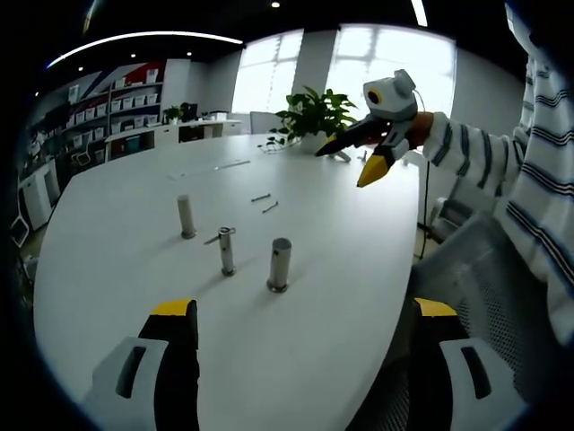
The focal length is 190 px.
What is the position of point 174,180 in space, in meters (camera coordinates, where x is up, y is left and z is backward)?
(0.109, 0.340, -0.428)

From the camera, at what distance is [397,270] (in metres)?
0.270

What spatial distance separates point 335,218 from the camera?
0.381 meters

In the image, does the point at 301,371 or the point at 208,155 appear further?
the point at 208,155

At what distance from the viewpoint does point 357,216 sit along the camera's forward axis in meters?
0.407

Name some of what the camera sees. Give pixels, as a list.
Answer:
- striped sleeve (502, 171)

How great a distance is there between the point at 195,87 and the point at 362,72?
432.8 cm

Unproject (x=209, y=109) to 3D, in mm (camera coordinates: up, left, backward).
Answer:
(2943, 2393, -4016)

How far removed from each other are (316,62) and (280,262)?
10.323ft

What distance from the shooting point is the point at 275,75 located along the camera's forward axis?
2737 millimetres

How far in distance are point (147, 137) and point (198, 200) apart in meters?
3.089

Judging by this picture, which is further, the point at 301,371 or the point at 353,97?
the point at 353,97

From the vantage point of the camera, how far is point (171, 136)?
6.820 ft

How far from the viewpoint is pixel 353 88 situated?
6.855 feet

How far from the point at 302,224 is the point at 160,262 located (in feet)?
0.798

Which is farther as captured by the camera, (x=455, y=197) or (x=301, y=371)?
(x=455, y=197)

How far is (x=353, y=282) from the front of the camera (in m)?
0.240

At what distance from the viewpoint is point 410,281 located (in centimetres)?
27.7
